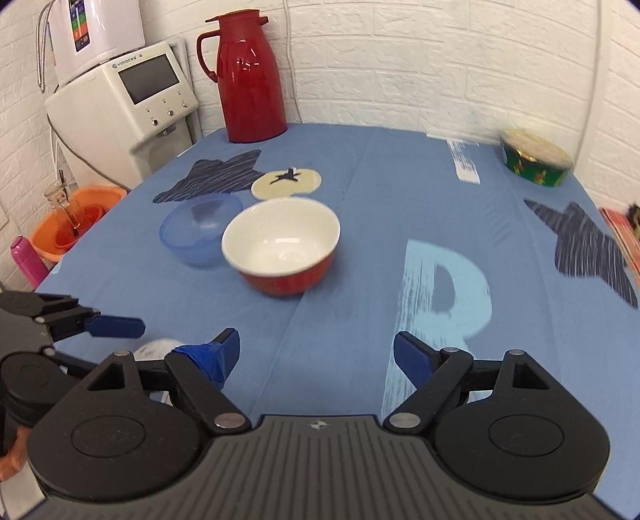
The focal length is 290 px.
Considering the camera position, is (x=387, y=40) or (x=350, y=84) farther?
(x=350, y=84)

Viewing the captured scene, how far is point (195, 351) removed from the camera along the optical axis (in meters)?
0.096

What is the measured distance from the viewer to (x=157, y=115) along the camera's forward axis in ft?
1.819

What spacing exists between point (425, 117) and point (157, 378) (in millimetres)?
650

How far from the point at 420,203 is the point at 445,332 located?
20.0 centimetres

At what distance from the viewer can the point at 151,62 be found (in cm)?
51.2

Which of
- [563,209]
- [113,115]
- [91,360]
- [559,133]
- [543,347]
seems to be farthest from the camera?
[113,115]

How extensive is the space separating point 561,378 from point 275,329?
26.9 centimetres

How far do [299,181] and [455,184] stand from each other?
0.786ft

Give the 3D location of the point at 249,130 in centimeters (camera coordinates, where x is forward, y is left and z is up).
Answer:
(57.8, 14.8, 27.5)

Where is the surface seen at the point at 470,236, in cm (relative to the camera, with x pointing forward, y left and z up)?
(32.5, -18.1, 2.9)

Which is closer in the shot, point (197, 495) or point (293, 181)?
point (197, 495)

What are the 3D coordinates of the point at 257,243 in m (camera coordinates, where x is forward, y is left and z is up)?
(0.305, 0.065, 0.018)

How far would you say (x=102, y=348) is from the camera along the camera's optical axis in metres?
0.246

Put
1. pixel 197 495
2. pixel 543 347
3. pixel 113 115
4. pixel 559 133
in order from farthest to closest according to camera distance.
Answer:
pixel 113 115
pixel 559 133
pixel 543 347
pixel 197 495

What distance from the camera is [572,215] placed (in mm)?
348

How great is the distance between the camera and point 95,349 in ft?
0.798

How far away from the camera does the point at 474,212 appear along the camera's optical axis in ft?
1.183

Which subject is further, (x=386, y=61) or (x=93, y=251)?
(x=386, y=61)

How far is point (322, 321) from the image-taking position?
0.261 meters

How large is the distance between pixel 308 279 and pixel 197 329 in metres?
0.118

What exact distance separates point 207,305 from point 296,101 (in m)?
0.538

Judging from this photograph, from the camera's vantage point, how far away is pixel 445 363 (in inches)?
3.38
